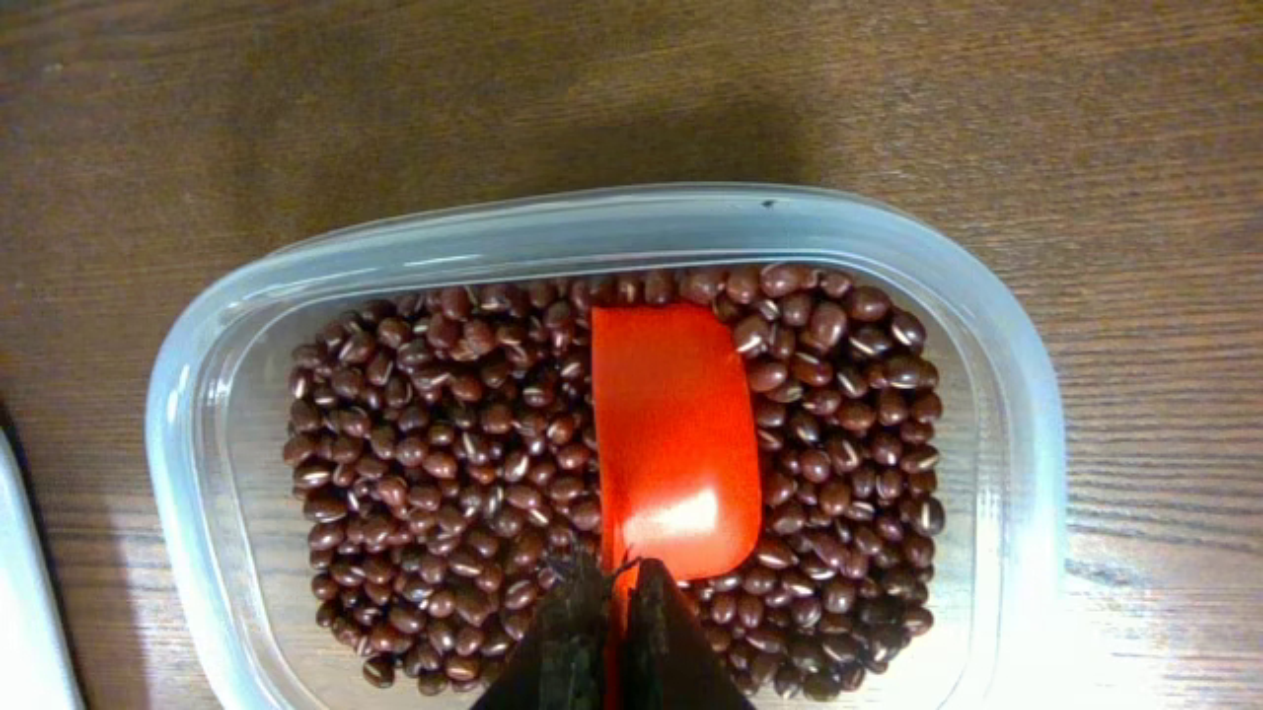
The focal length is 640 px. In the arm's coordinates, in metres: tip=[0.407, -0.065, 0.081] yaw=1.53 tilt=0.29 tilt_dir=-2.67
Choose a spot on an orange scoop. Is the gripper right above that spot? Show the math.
Orange scoop: pixel (677, 444)
Going straight down, the gripper lands at: (641, 532)
Error right in the image ≈ 0.005 m
Error up in the image ≈ 0.015 m
Image right, in the arm's axes = (cos(yaw), sin(yaw)) = (cos(1.53), sin(1.53)) = (0.041, 0.999)
Image up, in the arm's axes = (-sin(yaw), cos(yaw)) = (-0.999, 0.041)
Move = error right × image right + error up × image up = 0.005 × (0.041, 0.999) + 0.015 × (-0.999, 0.041) = (-0.015, 0.006) m
Goal = tip + move = (0.407, -0.065) + (-0.015, 0.006) = (0.392, -0.059) m
Length of the move = √((-0.015)² + 0.006²) = 0.016 m
Lined up (within 0.02 m)? 0.016 < 0.02, so yes
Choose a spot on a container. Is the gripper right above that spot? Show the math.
Container: pixel (664, 225)
Going straight down, the gripper lands at: (641, 532)
Error right in the image ≈ 0.003 m
Error up in the image ≈ 0.053 m
Image right, in the arm's axes = (cos(yaw), sin(yaw)) = (cos(1.53), sin(1.53)) = (0.041, 0.999)
Image up, in the arm's axes = (-sin(yaw), cos(yaw)) = (-0.999, 0.041)
Move = error right × image right + error up × image up = 0.003 × (0.041, 0.999) + 0.053 × (-0.999, 0.041) = (-0.053, 0.005) m
Goal = tip + move = (0.407, -0.065) + (-0.053, 0.005) = (0.354, -0.060) m
Length of the move = √((-0.053)² + 0.005²) = 0.053 m
Lined up (within 0.02 m)? 0.053 ≥ 0.02, so no
